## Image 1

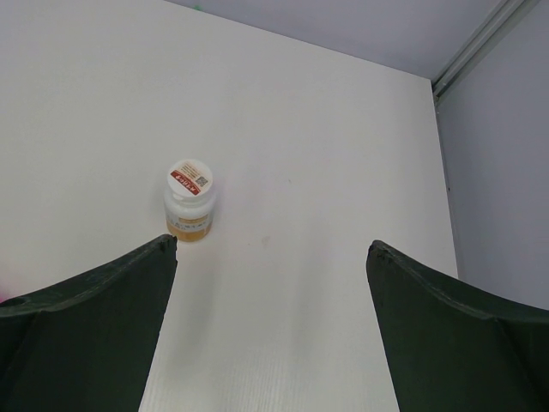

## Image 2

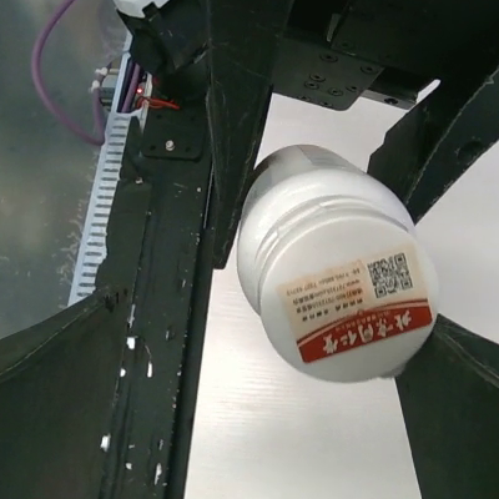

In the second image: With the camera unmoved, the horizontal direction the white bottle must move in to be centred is left.
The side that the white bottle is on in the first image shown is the left.
